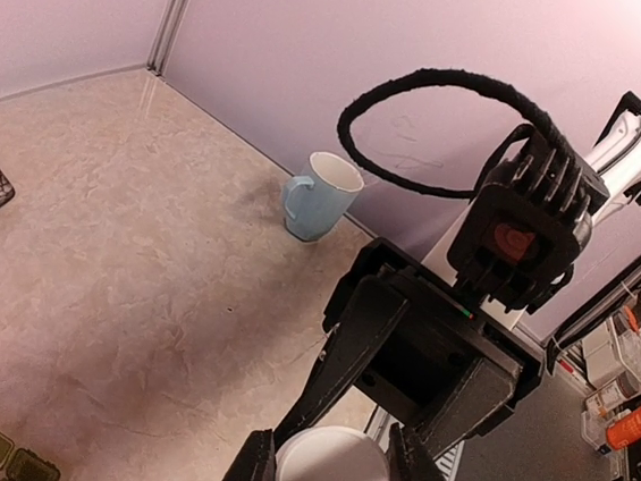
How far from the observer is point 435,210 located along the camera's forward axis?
693mm

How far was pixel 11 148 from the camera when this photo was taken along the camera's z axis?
1.395ft

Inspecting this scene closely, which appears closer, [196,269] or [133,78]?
[196,269]

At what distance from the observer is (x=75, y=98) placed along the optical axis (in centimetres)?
56.1

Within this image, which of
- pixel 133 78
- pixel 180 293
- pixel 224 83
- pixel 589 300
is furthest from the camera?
pixel 224 83

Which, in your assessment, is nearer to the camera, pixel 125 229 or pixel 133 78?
pixel 125 229

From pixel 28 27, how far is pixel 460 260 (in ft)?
2.28

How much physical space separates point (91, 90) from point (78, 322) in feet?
1.53

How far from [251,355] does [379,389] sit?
0.25 meters

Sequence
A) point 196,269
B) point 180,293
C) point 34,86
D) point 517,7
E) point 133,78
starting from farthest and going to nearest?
point 133,78 → point 34,86 → point 517,7 → point 196,269 → point 180,293

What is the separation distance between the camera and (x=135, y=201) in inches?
18.81

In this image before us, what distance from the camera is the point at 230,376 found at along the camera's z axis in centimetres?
37.8

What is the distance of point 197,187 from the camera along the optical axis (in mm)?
553

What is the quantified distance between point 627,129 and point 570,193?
31.2 cm

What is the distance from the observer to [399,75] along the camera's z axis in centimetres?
61.5

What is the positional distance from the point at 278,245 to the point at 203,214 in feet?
0.36

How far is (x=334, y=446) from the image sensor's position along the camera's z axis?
85 millimetres

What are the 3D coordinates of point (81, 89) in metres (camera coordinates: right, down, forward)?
(-0.420, -0.267, 0.583)

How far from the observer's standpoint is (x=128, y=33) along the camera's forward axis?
2.168 feet

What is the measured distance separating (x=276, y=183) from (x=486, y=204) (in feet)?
1.83

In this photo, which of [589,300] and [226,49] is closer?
[589,300]

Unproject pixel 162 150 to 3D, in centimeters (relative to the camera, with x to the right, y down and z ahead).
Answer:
(-24.1, -13.9, 57.3)

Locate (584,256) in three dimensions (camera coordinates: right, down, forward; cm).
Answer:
(46.3, 2.7, 59.8)
